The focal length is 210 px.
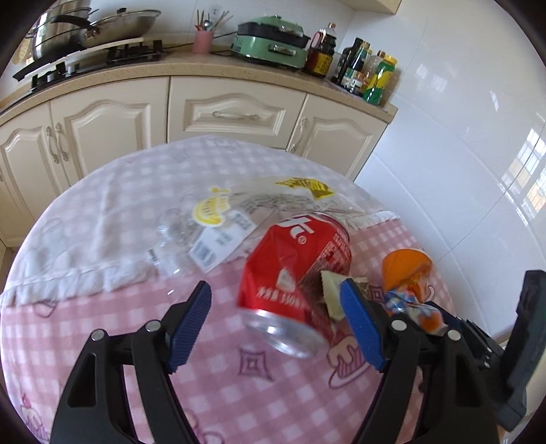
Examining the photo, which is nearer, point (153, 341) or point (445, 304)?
point (153, 341)

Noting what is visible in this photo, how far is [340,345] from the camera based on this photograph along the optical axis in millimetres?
150

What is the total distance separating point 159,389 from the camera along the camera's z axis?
0.041m

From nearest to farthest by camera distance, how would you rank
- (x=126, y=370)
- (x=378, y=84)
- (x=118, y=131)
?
(x=126, y=370)
(x=118, y=131)
(x=378, y=84)

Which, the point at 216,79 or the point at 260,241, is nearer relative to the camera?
the point at 260,241

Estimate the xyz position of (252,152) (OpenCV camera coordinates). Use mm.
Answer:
(-34, -112, 293)

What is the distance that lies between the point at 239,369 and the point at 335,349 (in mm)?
79

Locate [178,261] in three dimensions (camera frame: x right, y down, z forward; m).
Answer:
(-0.078, 0.026, 0.157)

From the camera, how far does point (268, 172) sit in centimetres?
27.0

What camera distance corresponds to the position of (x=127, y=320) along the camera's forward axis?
0.375 feet

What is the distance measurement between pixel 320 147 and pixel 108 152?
2.458 ft

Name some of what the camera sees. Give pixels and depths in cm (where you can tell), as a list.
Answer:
- white cloth (102, 212): 15.9 cm
- small cream wrapper (332, 290)
- clear plastic bag (218, 218)
- crushed red cola can (297, 283): 11.6 cm
- pink checked tablecloth (57, 353)
- green cooker (273, 41)

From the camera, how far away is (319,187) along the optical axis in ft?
0.601

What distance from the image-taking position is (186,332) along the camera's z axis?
7.8 cm

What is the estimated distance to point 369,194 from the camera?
313mm

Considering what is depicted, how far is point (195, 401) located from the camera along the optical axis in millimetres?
96

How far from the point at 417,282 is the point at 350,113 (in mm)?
686

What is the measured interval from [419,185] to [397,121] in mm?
284
